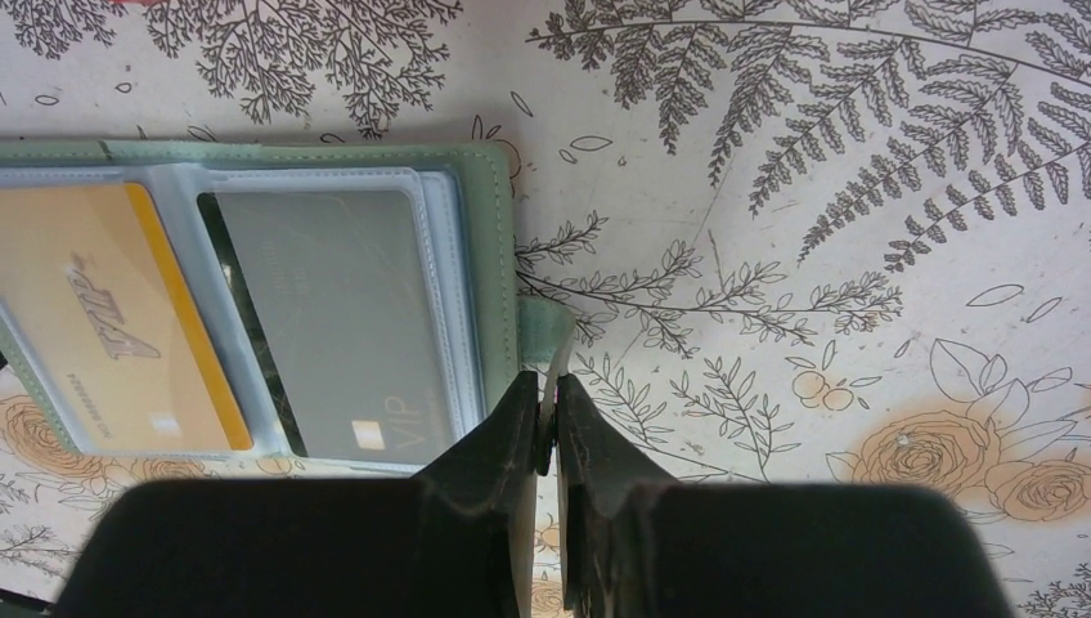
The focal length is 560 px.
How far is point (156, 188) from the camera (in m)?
0.133
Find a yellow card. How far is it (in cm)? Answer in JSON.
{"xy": [97, 296], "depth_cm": 14.7}
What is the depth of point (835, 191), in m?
0.130
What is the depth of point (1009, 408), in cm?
15.6
